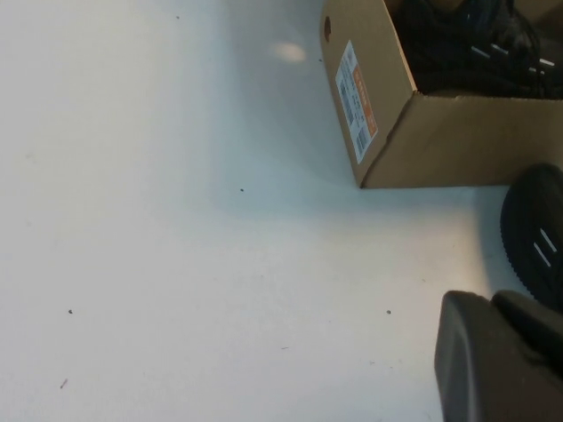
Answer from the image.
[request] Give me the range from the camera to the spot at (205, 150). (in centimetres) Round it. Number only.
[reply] 49
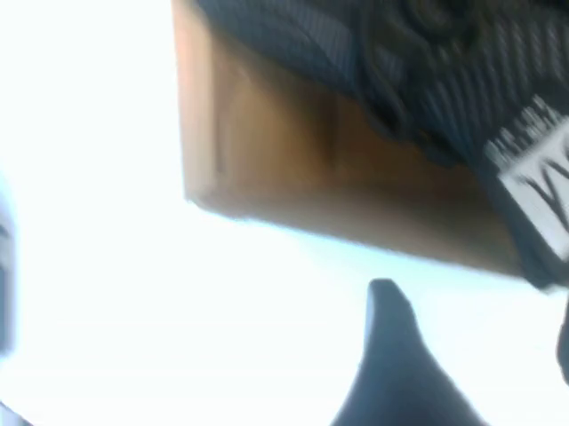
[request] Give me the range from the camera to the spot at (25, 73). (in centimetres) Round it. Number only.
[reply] 65
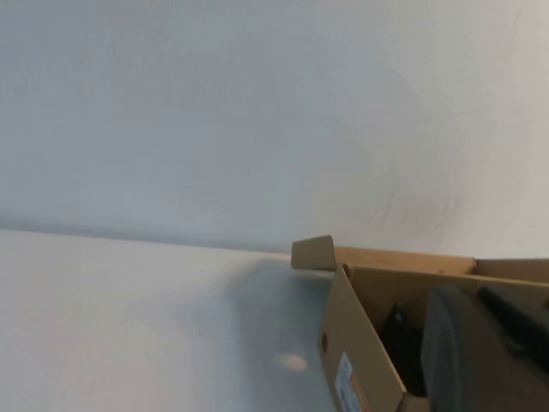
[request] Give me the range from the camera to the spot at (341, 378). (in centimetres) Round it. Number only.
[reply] 55
